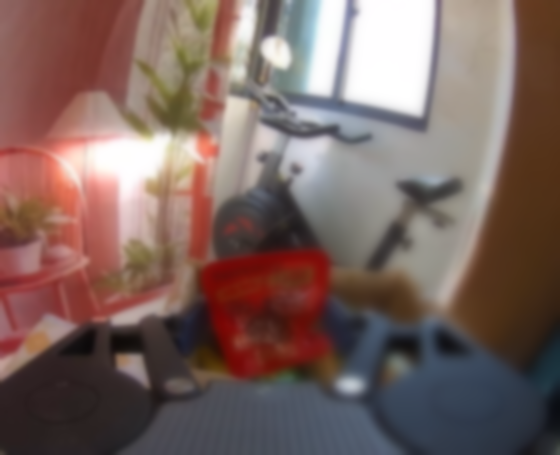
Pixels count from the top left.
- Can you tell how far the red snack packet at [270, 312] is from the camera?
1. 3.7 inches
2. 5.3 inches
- 2. 5.3 inches
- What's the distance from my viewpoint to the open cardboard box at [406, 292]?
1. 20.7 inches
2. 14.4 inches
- 2. 14.4 inches
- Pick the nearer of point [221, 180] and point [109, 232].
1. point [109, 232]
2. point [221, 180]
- 1. point [109, 232]
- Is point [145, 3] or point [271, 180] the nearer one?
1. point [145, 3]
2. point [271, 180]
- 1. point [145, 3]
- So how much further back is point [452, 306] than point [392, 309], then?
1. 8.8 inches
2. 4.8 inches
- 1. 8.8 inches
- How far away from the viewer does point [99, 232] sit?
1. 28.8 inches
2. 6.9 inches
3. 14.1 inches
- 1. 28.8 inches
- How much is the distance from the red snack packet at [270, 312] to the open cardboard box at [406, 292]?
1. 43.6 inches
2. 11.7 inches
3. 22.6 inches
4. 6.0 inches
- 2. 11.7 inches
